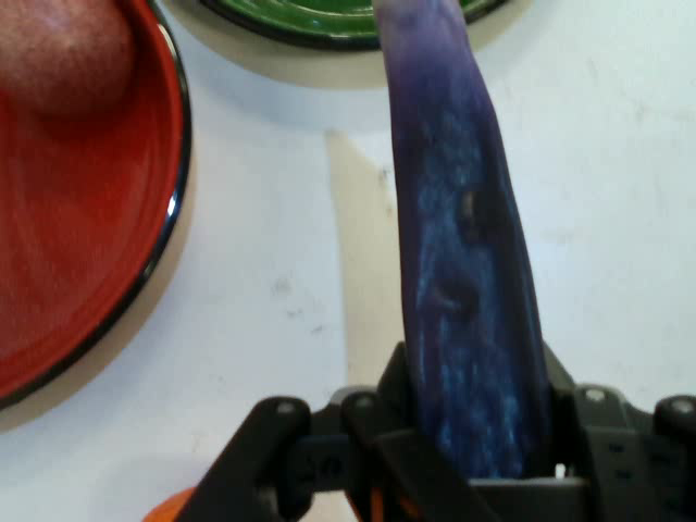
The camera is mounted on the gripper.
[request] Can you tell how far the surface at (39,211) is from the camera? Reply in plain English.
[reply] Relative to the camera, the surface at (39,211) sits at a depth of 0.310 m.
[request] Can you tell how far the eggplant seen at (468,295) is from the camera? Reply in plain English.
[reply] Relative to the camera, the eggplant seen at (468,295) sits at a depth of 0.155 m.
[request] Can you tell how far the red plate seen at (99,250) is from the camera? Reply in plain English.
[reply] Relative to the camera, the red plate seen at (99,250) sits at a depth of 0.305 m.
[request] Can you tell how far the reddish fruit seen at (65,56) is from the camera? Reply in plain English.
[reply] Relative to the camera, the reddish fruit seen at (65,56) sits at a depth of 0.276 m.
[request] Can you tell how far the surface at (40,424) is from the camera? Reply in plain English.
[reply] Relative to the camera, the surface at (40,424) sits at a depth of 0.292 m.
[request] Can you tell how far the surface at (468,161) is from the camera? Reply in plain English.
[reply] Relative to the camera, the surface at (468,161) sits at a depth of 0.167 m.
